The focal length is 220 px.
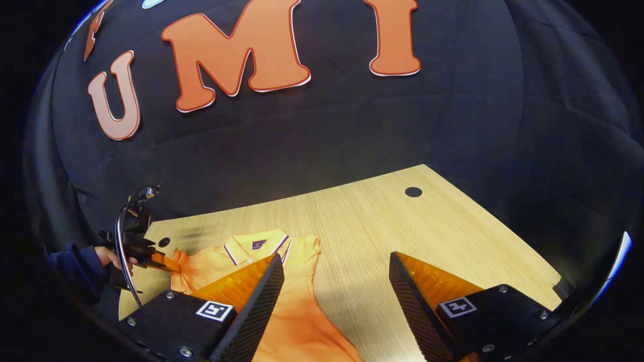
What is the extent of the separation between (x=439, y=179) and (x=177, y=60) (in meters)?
0.86

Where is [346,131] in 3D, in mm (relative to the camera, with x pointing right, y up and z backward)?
(67, 153, -562)

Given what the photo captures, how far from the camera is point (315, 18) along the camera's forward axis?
14.73 inches

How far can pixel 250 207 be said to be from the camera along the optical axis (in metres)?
0.63

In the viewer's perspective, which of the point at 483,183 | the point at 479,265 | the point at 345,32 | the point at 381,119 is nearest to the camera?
the point at 479,265

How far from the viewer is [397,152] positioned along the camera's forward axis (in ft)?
2.06

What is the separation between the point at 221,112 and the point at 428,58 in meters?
0.60

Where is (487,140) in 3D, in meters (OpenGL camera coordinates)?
(0.657, 0.173, -0.636)

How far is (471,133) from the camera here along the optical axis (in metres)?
0.61

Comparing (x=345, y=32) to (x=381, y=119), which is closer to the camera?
(x=345, y=32)

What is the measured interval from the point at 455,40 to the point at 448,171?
0.54 m

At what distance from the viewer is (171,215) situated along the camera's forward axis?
0.63m

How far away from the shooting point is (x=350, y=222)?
51.0 cm

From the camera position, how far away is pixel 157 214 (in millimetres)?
621

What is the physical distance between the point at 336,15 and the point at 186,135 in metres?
0.54

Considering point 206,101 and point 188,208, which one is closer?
point 206,101

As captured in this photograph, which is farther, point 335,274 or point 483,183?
point 483,183

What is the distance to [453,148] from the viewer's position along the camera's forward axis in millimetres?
642

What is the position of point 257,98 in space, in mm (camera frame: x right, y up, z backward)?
(-164, 232, -474)

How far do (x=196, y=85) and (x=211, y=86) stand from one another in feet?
0.16

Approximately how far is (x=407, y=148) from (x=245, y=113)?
0.49 metres

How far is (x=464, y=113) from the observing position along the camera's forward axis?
0.56 m

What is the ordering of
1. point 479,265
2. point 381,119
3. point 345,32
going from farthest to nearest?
point 381,119 → point 345,32 → point 479,265
